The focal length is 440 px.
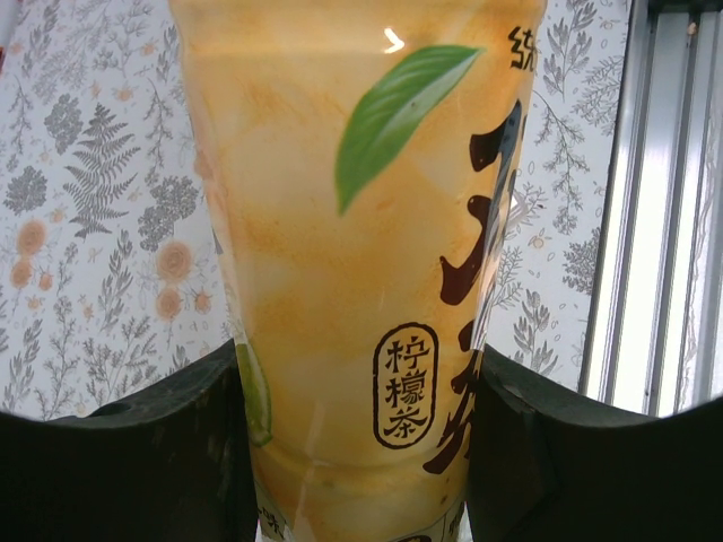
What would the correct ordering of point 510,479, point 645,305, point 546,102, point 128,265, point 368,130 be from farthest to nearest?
point 128,265, point 546,102, point 645,305, point 510,479, point 368,130

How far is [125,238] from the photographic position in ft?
1.517

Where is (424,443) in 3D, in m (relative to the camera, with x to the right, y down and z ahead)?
(0.012, 0.031, 0.081)

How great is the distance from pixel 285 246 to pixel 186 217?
41.9cm

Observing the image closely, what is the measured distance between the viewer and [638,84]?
35.8 centimetres

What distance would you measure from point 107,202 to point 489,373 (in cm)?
49.4

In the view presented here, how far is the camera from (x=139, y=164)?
0.474m

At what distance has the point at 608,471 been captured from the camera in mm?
54

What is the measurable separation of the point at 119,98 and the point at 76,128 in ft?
0.208

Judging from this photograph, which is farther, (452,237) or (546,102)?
(546,102)

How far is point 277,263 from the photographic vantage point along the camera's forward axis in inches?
2.62

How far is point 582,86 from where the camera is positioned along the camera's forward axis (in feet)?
1.209

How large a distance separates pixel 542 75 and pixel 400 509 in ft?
1.294

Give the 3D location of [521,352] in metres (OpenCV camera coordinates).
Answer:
(0.129, 0.064, 0.347)

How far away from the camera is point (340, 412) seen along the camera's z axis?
0.074 meters

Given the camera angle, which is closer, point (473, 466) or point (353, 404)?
point (353, 404)

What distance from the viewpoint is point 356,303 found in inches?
2.57

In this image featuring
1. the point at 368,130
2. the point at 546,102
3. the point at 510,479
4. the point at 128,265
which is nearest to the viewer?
the point at 368,130

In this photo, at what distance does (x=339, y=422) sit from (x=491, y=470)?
0.036 meters

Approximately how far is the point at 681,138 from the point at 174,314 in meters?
0.466

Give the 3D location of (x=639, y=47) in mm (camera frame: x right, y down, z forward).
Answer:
(234, -185, 362)

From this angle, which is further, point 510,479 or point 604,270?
point 604,270

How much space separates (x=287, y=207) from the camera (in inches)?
2.44
